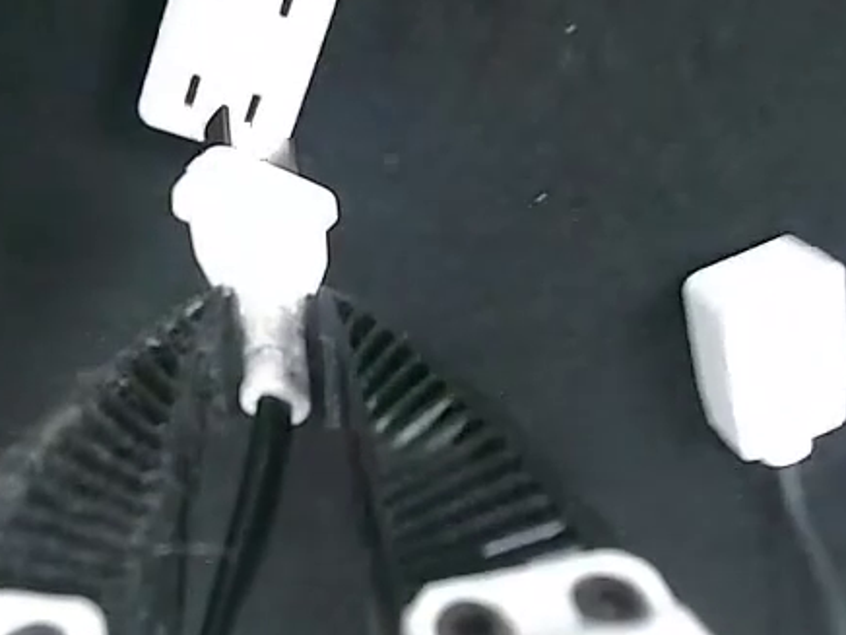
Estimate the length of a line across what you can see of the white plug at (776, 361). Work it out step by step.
Physical size ≈ 5.5 cm
Edge pixels: (758, 246), (792, 463)
Size in the image = √((792 - 758)² + (463 - 246)²) = 220 px
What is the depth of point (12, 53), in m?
0.17
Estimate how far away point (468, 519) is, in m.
0.09
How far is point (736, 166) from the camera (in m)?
0.21
